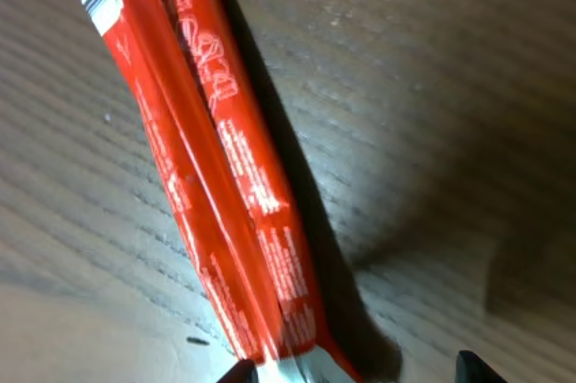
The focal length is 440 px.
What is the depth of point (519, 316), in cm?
10.9
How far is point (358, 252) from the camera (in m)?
0.112
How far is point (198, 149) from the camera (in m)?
0.101
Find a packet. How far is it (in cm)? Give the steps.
Pixel: (213, 151)
Endpoints: (176, 221), (284, 175)
Apparent size = √((284 − 176)² + (221 − 175)²) = 117 px
Physical size ≈ 2.9 cm
Depth = focal length × physical size ÷ apparent size = 440 × 2.9 ÷ 117 = 10.9 cm
